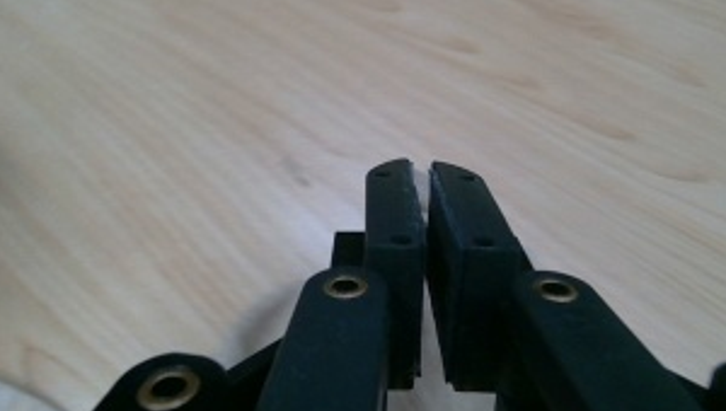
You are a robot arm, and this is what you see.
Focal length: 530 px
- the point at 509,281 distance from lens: 7.3cm
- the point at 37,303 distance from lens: 18.1cm
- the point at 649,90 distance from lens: 24.9cm
